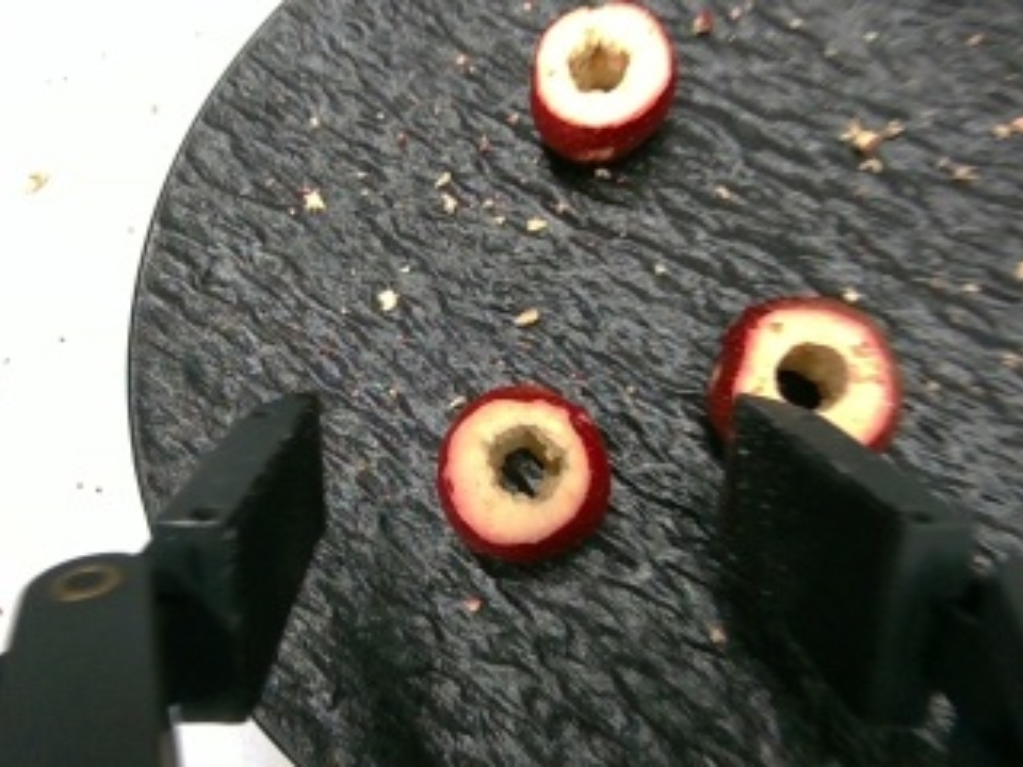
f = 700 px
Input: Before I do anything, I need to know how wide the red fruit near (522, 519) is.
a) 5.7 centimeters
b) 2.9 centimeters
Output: b)
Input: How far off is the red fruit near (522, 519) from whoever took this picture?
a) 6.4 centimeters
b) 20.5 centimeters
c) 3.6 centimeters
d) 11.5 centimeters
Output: d)
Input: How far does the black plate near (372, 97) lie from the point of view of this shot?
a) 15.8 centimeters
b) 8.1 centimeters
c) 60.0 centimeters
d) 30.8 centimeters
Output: a)
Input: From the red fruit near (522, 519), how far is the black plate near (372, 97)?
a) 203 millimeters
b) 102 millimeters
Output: b)
